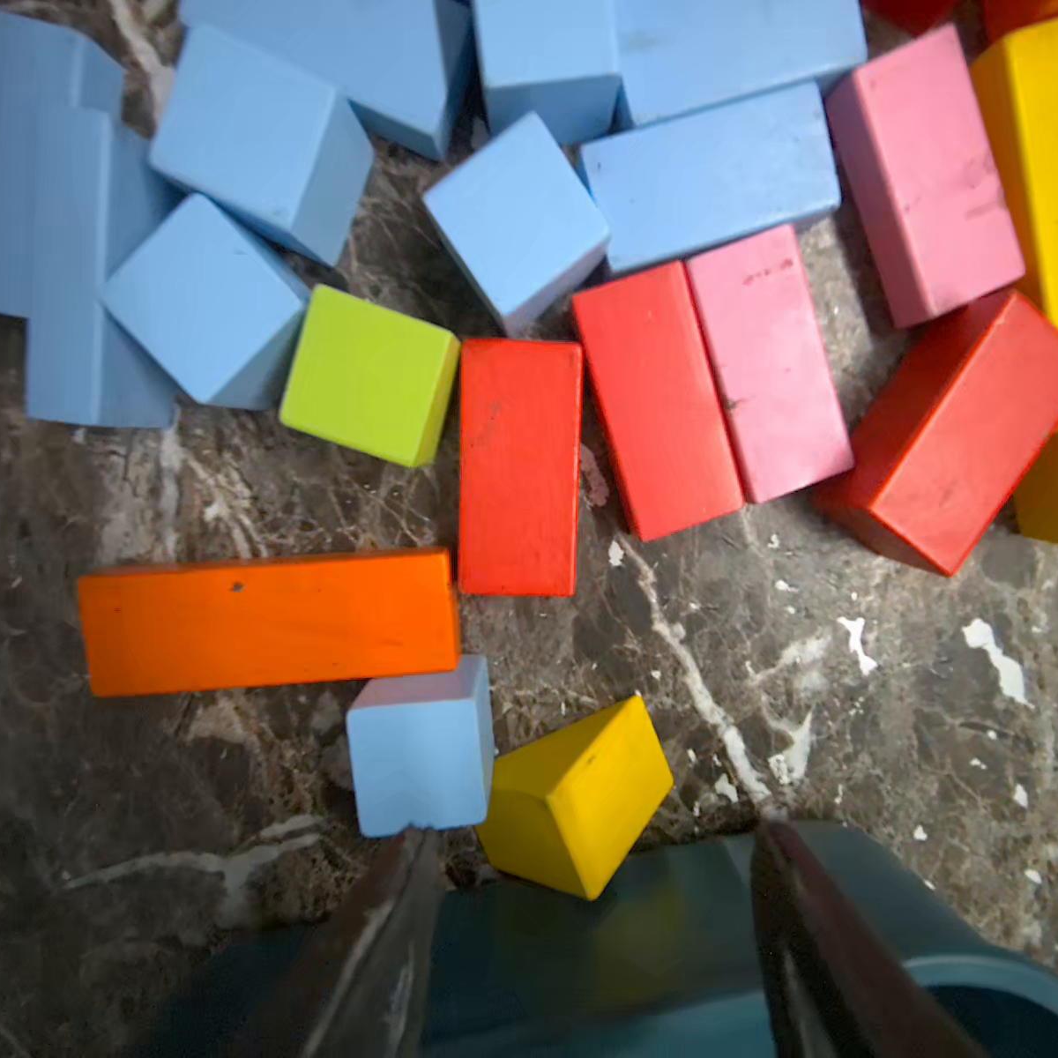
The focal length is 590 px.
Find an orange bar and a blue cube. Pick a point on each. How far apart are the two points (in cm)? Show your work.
Orange bar: pixel (315, 619), depth ≈ 14.9 cm
Blue cube: pixel (521, 226), depth ≈ 13.0 cm
Difference in the image plane ≈ 9.9 cm
Depth difference = 14.9 − 13.0 = 1.9 cm
Straight-line distance = √(difference in the image plane² + depth difference²) = √(9.9² + 1.9²) = 10.1 cm
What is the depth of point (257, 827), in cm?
16.8
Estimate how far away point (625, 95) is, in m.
0.14
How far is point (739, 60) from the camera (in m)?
0.14
